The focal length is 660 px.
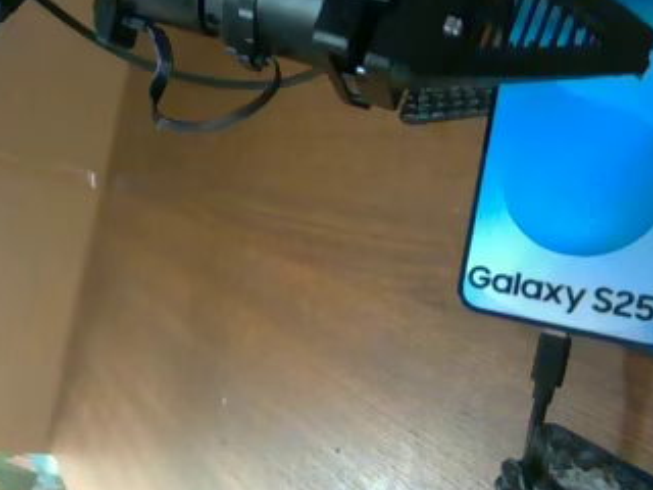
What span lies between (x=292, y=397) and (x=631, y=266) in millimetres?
234

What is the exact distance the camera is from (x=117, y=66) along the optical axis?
870 mm

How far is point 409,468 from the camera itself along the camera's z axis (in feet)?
1.108

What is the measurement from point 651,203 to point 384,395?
165 mm

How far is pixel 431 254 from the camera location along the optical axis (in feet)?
1.140

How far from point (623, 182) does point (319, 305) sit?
20.4 centimetres

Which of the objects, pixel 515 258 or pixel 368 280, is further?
pixel 368 280

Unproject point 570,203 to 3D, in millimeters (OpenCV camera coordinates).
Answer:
(92, -17, 275)

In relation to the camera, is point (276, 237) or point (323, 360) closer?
point (323, 360)

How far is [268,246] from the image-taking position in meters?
0.482

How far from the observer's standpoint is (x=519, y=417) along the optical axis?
29.3 centimetres

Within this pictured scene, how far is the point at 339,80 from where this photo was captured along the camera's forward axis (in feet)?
0.824

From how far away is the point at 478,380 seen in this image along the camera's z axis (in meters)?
0.312

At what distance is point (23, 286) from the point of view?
86.1 centimetres

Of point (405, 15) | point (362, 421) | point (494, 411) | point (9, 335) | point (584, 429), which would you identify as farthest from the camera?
point (9, 335)

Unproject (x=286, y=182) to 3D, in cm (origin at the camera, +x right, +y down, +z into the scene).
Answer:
(-3.0, -4.5, 47.7)

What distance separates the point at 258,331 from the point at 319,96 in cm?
17.1

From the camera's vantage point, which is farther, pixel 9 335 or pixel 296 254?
pixel 9 335

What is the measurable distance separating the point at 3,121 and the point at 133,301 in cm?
32.3

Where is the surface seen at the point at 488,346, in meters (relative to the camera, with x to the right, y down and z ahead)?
(0.069, 0.044, 0.311)

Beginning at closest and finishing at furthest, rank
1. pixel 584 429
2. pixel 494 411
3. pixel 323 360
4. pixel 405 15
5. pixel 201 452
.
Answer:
pixel 405 15
pixel 584 429
pixel 494 411
pixel 323 360
pixel 201 452

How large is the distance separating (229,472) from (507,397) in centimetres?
25.1

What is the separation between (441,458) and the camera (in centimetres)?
32.3
